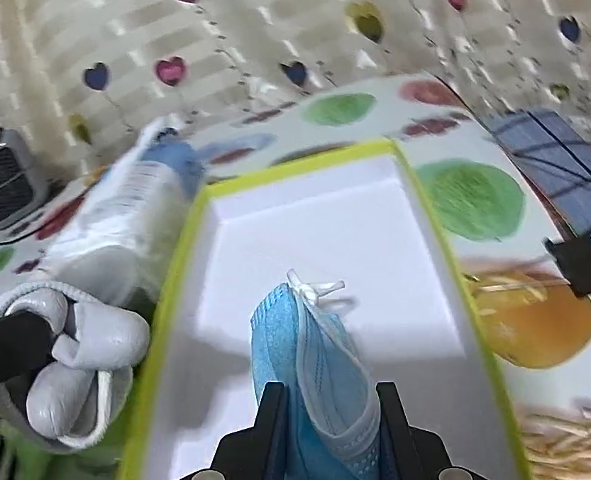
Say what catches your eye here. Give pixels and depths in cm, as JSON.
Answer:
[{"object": "folded blue face mask", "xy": [321, 386], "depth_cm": 11.0}, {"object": "tray", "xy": [179, 265], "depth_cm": 26.6}]

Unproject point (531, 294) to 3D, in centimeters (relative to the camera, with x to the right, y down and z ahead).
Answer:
(12.2, 2.6, 20.3)

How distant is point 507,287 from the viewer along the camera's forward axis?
0.212 metres

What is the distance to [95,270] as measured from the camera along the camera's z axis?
235 millimetres

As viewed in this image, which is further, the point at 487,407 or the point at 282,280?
the point at 282,280

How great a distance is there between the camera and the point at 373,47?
64.5 centimetres

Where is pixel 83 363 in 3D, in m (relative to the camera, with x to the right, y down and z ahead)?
(-0.073, 0.040, 0.132)

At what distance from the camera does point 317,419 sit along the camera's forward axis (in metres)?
0.101

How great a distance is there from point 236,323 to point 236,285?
0.034m

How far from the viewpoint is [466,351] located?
7.14 inches

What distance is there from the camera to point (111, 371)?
0.138 meters

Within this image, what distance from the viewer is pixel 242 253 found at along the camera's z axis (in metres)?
0.303

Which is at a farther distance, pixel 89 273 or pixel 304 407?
pixel 89 273

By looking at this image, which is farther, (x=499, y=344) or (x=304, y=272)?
(x=304, y=272)

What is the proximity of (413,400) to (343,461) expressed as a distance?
3.61 inches

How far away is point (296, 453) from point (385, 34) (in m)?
0.658

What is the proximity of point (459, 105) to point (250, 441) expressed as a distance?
41.6cm

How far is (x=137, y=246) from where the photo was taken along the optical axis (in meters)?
0.257
